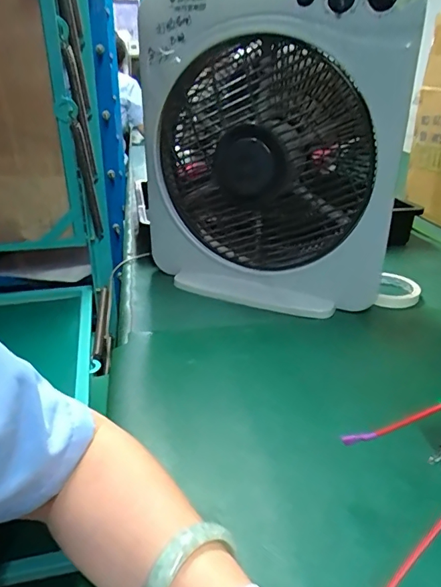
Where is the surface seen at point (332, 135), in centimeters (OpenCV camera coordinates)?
(16.1, -22.7, 65.5)

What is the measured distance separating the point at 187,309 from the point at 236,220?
0.151m

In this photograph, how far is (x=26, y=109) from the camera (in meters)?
0.848

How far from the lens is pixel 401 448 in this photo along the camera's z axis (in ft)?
1.427

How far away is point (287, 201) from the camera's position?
647 mm

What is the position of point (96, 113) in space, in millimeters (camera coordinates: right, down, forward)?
(-229, -332, 839)

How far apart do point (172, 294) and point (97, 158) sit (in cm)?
34.0

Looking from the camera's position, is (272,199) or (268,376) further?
(272,199)

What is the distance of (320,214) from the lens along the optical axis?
634 mm

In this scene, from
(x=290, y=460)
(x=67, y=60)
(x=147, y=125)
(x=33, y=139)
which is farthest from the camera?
(x=33, y=139)

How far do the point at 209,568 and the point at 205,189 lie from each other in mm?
517

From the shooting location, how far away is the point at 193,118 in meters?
0.670

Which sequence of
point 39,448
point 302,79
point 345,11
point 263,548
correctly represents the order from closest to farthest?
point 39,448
point 263,548
point 345,11
point 302,79

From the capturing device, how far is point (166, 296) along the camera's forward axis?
70.0 cm

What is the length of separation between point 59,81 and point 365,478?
776 mm

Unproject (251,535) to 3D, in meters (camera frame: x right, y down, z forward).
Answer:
(0.025, 0.190, 0.366)

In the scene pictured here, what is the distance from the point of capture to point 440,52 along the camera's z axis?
2.773 feet

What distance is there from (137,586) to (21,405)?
128 mm

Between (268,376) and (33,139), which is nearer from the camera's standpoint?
(268,376)

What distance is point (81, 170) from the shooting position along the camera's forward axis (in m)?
0.833

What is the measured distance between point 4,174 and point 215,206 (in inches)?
19.02

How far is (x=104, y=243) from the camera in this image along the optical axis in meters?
0.921

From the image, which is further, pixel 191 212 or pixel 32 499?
pixel 191 212
